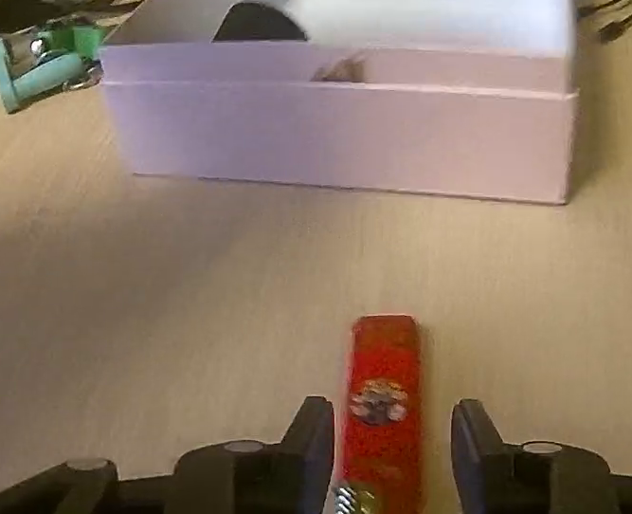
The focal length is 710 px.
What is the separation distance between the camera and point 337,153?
288 mm

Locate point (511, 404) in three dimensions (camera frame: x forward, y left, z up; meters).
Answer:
(0.210, -0.060, -0.046)

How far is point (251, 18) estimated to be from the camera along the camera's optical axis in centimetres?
33.1

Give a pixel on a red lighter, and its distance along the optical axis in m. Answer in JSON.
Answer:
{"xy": [385, 414], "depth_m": 0.196}

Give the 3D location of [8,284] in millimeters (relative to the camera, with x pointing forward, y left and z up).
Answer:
(280, 132, -12)

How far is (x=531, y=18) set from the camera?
1.309 ft

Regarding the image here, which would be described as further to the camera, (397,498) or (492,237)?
(492,237)

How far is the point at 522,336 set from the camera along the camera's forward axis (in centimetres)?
22.9

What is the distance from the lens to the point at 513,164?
10.62 inches

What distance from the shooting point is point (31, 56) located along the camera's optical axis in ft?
1.321

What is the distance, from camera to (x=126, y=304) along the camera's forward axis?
262 mm

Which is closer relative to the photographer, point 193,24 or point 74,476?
point 74,476

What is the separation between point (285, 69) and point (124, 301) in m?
0.109

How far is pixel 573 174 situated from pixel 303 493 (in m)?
0.231

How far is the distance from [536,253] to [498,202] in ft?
0.109

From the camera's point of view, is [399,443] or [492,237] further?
[492,237]

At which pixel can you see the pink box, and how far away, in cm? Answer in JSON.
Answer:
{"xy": [341, 137], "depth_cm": 28.3}

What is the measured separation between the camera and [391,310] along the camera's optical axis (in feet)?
0.802

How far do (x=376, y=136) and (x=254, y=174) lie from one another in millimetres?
60
